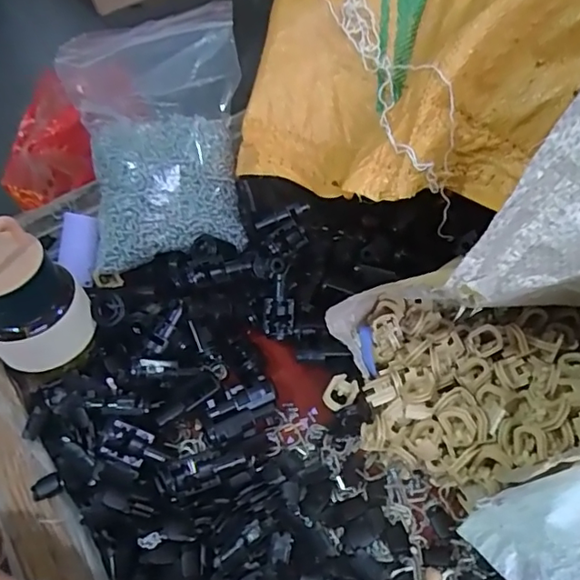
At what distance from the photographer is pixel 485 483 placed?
1.119 feet

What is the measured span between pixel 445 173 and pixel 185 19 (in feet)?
0.840

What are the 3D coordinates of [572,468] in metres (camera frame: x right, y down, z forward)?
(0.152, 0.096, 0.281)

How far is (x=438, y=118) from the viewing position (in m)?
0.374

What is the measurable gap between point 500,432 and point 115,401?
0.270 meters

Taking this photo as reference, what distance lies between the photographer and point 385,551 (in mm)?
337

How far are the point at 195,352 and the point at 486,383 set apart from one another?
8.64 inches

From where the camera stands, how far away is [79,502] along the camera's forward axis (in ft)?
1.167

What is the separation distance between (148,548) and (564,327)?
1.087 ft

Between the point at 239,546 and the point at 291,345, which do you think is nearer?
the point at 239,546

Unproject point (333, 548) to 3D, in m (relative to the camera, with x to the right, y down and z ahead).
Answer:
(0.028, 0.169, 0.345)

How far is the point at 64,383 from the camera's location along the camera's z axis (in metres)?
0.424

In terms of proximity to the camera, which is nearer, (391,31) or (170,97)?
(391,31)

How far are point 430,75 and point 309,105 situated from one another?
124 mm

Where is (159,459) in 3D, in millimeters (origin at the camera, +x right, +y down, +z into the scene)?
(-92, 120, 380)

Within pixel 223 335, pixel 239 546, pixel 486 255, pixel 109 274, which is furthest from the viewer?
pixel 109 274

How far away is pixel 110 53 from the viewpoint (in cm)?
45.6

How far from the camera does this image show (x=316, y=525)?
35.4 centimetres

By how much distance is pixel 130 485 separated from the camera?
36.5cm

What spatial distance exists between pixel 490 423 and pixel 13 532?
32.5 centimetres

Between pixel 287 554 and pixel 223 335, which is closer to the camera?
pixel 287 554

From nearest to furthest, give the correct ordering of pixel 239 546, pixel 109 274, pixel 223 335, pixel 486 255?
pixel 486 255 → pixel 239 546 → pixel 223 335 → pixel 109 274

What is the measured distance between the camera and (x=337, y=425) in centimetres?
39.7
